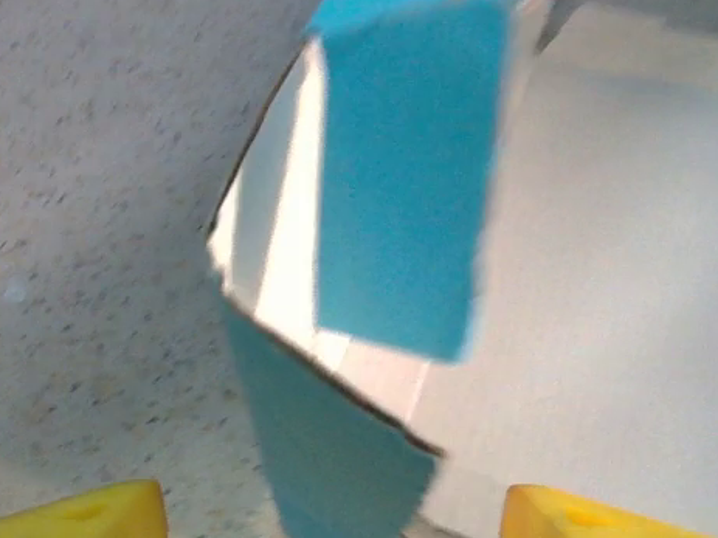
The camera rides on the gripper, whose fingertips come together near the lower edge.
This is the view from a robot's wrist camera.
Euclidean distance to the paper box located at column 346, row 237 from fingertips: 4.7 centimeters
